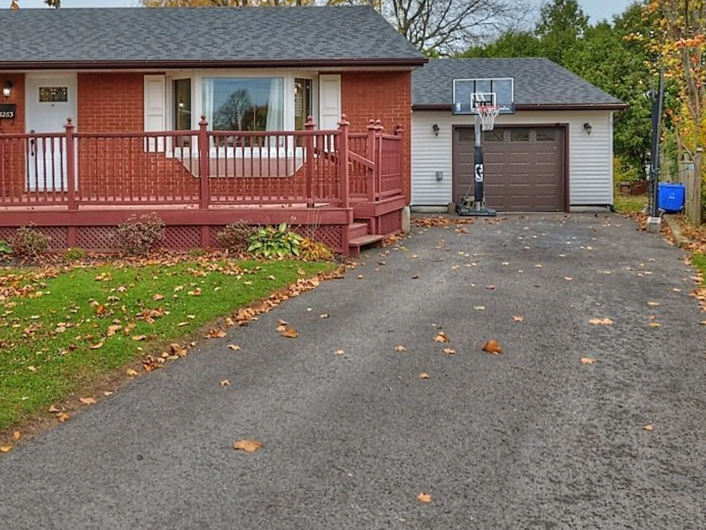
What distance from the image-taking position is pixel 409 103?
15117mm

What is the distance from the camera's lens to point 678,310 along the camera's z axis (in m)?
8.02

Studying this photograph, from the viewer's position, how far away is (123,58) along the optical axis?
12952mm

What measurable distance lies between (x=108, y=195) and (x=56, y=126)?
502cm

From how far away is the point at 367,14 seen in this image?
16192mm

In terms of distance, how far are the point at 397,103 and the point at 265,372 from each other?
10.5 meters

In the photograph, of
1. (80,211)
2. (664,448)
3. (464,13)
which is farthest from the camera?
(464,13)

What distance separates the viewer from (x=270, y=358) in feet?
18.5

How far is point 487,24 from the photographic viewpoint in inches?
1191

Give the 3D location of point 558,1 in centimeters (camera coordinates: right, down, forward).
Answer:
(1062, -1418, 3841)

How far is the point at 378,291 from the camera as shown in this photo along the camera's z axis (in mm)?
8244

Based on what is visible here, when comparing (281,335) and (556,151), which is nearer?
(281,335)

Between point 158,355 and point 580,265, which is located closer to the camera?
point 158,355

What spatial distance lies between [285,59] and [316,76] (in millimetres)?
931

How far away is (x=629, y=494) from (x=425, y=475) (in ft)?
3.18

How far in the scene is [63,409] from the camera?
432 cm

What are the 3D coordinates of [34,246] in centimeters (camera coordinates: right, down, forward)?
(-450, -23, 915)

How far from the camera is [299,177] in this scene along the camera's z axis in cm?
1048

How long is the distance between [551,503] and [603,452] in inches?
31.4

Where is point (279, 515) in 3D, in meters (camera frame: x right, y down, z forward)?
(-0.37, 1.13, 3.36)

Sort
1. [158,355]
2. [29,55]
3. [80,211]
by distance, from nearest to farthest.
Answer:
[158,355]
[80,211]
[29,55]

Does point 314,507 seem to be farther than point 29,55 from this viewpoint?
No

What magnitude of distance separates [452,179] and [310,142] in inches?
410
